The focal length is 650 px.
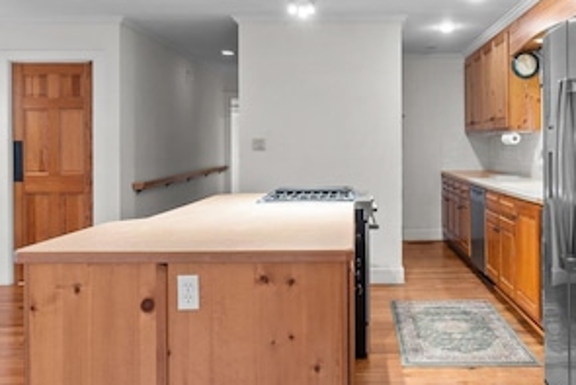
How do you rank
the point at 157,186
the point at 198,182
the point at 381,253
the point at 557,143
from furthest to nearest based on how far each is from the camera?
the point at 198,182 > the point at 157,186 > the point at 381,253 > the point at 557,143

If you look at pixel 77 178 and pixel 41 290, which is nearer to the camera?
pixel 41 290

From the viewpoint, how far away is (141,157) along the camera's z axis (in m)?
6.64

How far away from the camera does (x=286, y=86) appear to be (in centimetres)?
586

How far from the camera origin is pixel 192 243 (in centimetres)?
233

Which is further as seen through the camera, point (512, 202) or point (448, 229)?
point (448, 229)

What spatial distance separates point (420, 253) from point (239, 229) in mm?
4969

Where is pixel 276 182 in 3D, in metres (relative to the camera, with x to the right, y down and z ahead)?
(-0.09, -0.10, 5.92)

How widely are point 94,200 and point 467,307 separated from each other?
11.4 feet

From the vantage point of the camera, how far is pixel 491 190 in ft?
17.4

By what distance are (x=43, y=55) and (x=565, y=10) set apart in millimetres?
4498

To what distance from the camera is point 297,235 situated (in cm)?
244

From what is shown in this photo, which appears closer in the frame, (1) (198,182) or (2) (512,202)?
(2) (512,202)

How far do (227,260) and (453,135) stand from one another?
6.36 m

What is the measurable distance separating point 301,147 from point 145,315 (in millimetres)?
3767

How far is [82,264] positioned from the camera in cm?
224

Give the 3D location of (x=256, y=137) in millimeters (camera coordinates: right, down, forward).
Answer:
(-267, -498, 5876)

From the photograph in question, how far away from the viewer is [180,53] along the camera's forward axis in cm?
799

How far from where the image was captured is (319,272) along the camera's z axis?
7.09 feet

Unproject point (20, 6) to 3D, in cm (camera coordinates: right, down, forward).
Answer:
(-222, -156, 558)

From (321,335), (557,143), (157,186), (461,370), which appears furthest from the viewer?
(157,186)

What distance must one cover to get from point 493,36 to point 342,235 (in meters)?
4.65

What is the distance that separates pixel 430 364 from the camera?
147 inches
